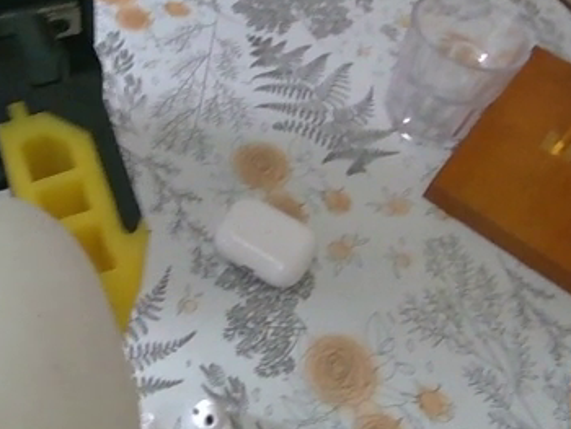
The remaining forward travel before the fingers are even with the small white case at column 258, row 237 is 9.9 in.
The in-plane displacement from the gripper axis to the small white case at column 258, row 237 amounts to 0.2 in right and 5.6 in down.
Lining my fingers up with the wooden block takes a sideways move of 7.9 in right.
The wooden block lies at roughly 17.2 in from the camera.
